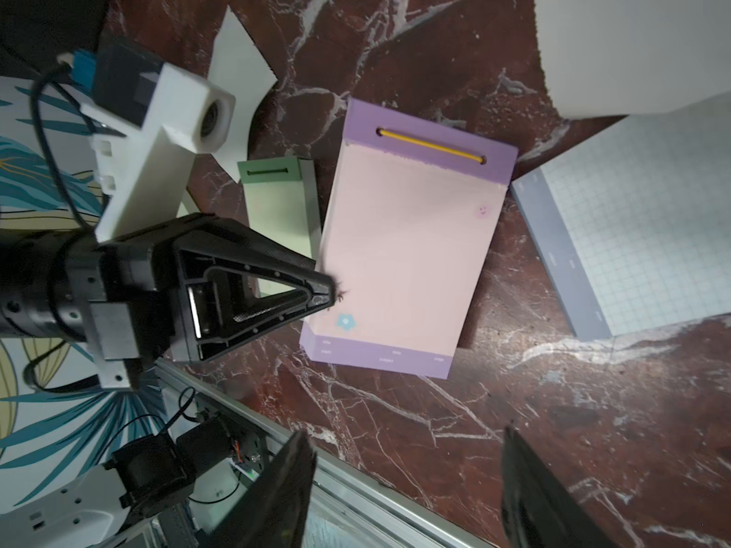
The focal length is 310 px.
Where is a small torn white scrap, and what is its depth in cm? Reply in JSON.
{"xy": [241, 73], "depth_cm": 29.1}
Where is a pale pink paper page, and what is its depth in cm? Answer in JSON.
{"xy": [412, 218], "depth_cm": 17.9}
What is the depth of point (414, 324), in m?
0.202
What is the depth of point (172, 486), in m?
0.392
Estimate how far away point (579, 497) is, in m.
0.203
